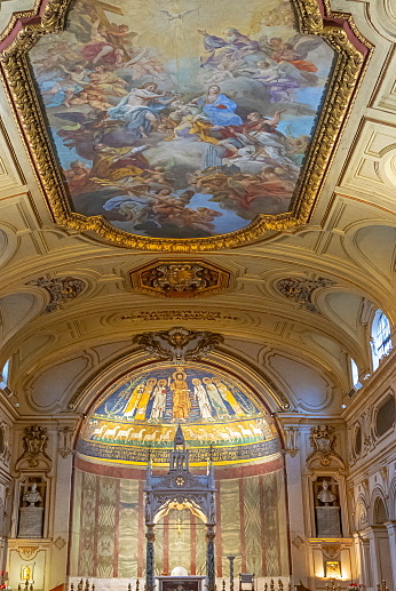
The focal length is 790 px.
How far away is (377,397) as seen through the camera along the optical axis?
27.0m

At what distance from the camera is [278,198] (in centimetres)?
2059

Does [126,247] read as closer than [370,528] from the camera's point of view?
Yes

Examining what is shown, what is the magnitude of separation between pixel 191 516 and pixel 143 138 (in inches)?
893

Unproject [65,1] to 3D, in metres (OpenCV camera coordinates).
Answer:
(-2.28, -5.08, 13.48)

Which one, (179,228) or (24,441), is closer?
(179,228)

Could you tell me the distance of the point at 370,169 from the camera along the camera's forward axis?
18.5 metres

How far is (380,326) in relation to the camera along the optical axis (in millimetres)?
27215

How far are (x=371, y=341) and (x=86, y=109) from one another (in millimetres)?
15445

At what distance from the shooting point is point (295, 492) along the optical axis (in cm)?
3204

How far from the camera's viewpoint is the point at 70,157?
60.2 ft

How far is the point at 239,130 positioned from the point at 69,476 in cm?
1928

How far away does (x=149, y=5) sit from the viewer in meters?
13.9

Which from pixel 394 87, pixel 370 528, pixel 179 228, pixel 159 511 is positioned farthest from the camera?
pixel 159 511

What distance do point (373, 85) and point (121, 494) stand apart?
25.3 m

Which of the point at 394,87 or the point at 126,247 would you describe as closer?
the point at 394,87

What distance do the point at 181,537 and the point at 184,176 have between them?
21.6 metres

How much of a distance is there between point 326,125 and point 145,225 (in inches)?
272

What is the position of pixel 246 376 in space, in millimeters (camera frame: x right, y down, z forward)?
(2041, 3421, 33581)

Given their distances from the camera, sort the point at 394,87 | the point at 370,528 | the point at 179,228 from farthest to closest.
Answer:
the point at 370,528 > the point at 179,228 > the point at 394,87

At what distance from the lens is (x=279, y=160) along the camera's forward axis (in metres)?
18.8

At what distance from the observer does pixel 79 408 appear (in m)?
33.0

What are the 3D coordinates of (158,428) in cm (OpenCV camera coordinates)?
(-187, 624, 3737)
